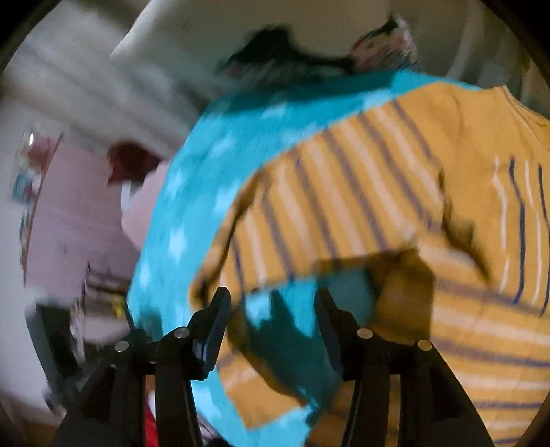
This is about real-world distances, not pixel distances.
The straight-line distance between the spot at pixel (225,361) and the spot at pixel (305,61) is 13 inches.
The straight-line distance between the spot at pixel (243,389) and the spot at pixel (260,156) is 8 inches.
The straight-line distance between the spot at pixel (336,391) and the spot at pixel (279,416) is 2 inches.
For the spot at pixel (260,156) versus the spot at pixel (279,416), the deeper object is the spot at pixel (260,156).
